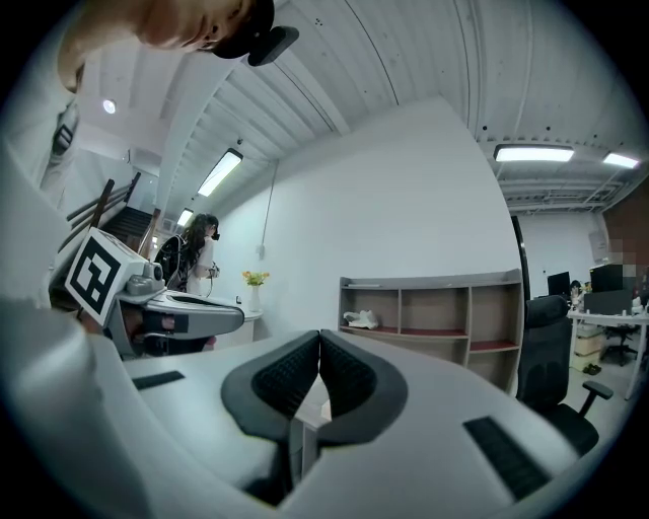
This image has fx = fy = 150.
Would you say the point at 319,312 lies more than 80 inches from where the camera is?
no
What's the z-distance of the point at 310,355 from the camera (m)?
0.094 metres
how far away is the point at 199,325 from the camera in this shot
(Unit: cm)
12.1 centimetres
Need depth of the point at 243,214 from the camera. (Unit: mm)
2108 millimetres
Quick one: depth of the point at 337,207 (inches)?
45.8 inches
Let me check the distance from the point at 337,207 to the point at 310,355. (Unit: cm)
116.4 centimetres
